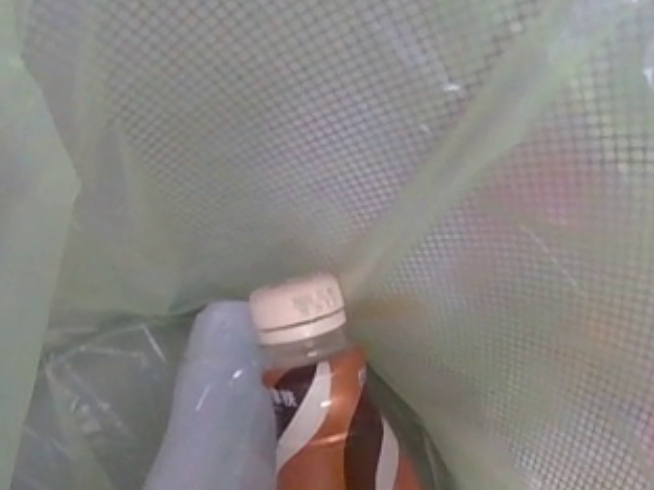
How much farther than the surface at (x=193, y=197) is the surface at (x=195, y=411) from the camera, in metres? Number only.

0.055

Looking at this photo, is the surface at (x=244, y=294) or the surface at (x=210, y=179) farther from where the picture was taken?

surface at (x=244, y=294)

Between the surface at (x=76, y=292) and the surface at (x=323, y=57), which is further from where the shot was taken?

surface at (x=76, y=292)

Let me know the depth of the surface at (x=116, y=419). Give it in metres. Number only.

0.327

